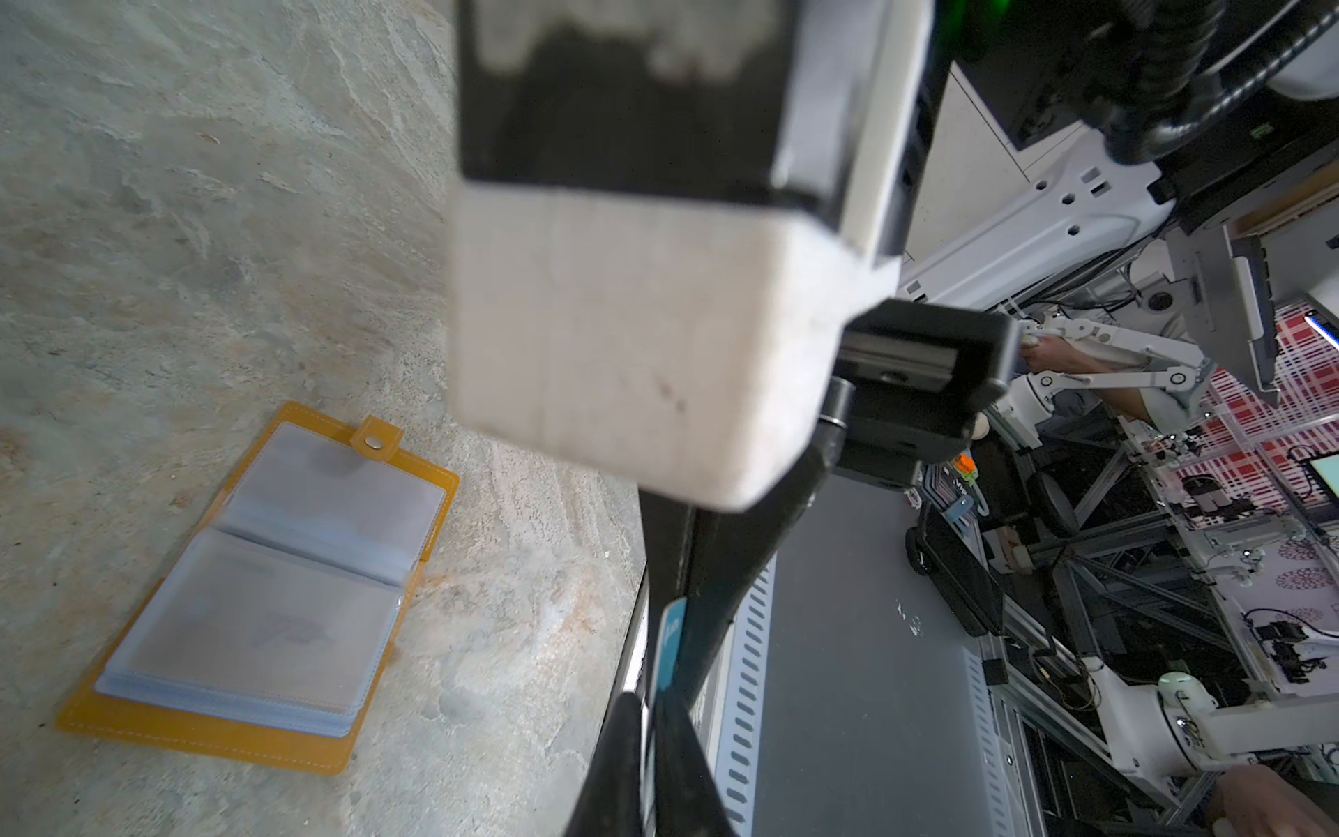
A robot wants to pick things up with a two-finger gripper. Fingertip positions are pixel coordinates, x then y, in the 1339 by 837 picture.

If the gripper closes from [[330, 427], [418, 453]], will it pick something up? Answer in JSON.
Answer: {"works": true}

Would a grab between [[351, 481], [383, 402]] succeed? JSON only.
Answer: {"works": true}

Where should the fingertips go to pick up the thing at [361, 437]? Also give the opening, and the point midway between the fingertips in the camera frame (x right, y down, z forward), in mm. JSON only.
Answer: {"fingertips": [[309, 425], [434, 458]], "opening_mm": 69, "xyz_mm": [-167, -2, 289]}

